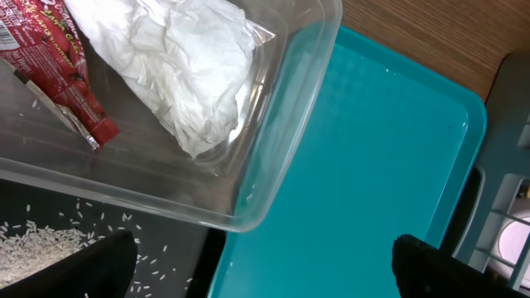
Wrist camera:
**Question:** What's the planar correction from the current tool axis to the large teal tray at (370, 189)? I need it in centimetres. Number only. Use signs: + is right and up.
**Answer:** +13.4, -12.5

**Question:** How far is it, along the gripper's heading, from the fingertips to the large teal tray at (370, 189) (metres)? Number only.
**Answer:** 0.215

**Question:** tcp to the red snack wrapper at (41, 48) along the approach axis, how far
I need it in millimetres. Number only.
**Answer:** 134

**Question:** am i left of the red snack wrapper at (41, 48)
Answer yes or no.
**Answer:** No

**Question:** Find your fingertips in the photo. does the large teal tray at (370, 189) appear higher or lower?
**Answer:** Higher

